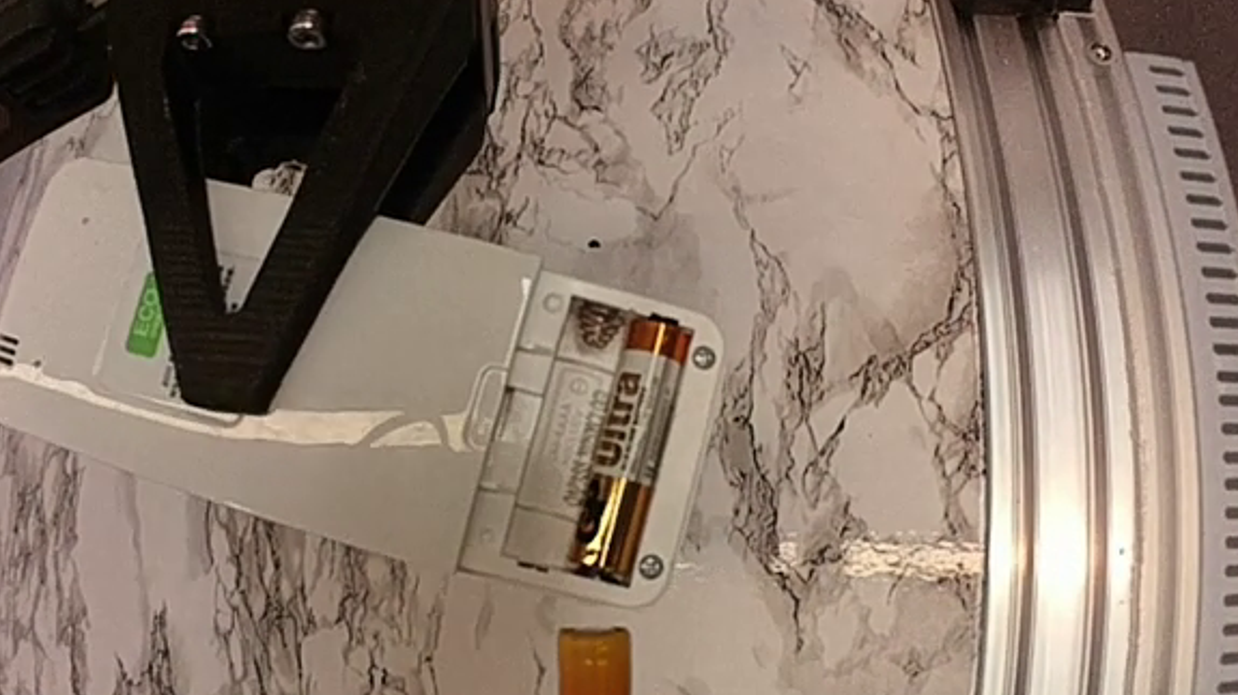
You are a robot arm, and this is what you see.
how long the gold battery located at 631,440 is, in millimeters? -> 44 millimeters
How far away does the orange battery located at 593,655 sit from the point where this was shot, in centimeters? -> 9.3 centimeters
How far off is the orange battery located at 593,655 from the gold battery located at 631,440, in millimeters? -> 39 millimeters
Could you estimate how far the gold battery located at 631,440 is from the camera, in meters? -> 0.119 meters
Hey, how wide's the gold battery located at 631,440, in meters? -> 0.011 meters
